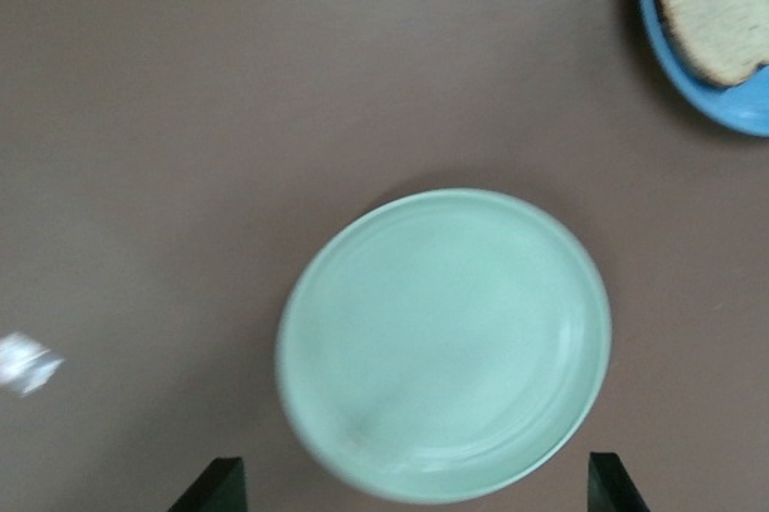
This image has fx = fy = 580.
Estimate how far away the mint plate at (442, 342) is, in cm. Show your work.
Physical size: about 20.6 cm
Edges: (324, 465), (564, 225)
Apparent size = sqrt((564 - 324)^2 + (465 - 225)^2) = 339 px
Depth = focal length * physical size / apparent size = 580 * 20.6 / 339 = 35.2 cm
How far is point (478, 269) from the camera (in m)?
0.359
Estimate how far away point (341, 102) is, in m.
0.330
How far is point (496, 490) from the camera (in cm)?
40.6
